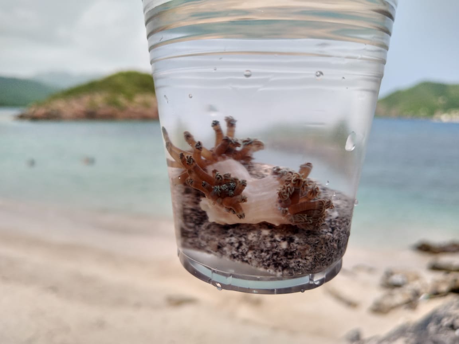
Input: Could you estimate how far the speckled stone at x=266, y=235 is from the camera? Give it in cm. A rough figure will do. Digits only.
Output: 14
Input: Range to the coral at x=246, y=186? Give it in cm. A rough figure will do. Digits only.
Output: 14
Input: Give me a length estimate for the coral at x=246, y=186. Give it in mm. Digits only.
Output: 51
